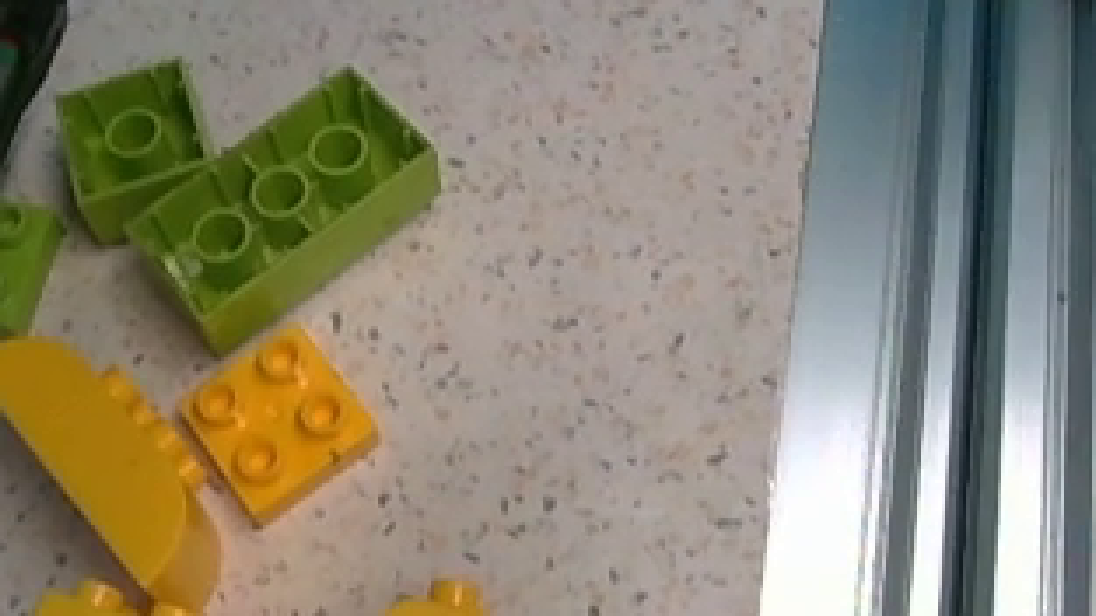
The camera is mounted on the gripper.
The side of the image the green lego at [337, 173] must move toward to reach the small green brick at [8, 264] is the left.
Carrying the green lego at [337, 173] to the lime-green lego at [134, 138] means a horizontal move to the left in the frame.
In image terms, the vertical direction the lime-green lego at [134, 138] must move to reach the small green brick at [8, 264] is down.
